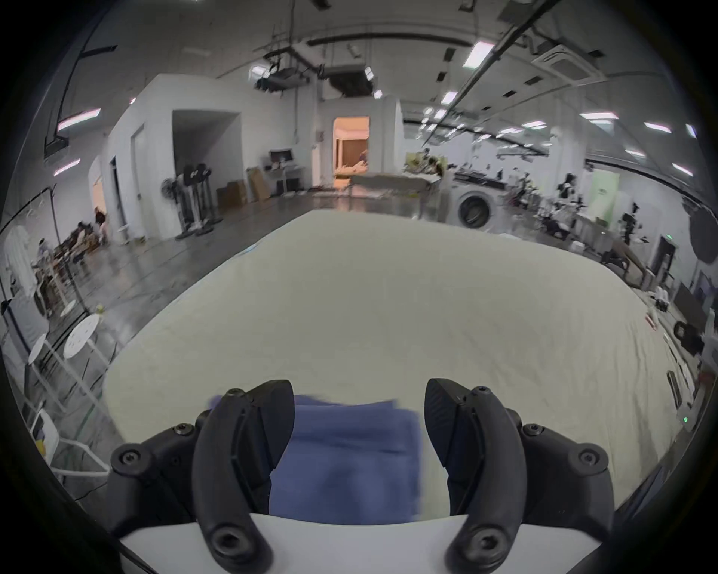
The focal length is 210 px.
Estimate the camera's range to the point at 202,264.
The camera is 1.885 meters from the point at 202,264.
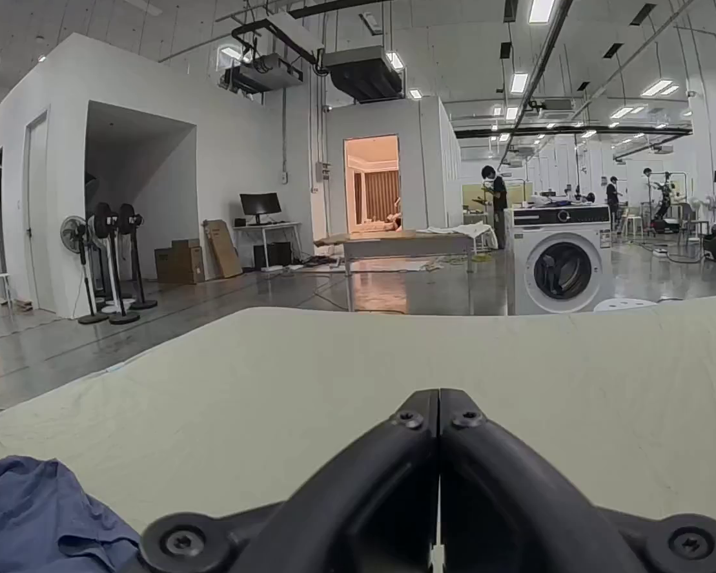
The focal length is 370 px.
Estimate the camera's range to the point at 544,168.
The camera is 6.953 meters from the point at 544,168.
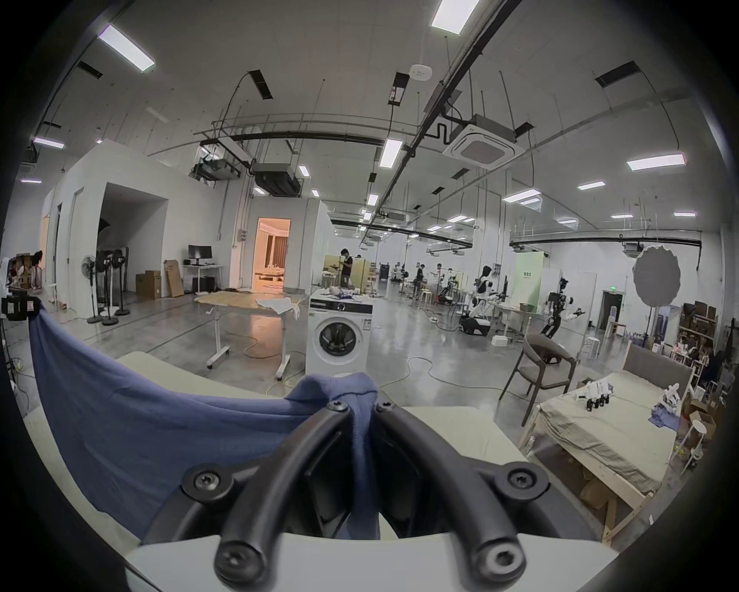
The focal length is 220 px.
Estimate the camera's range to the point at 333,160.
The camera is 7.488 meters from the point at 333,160.
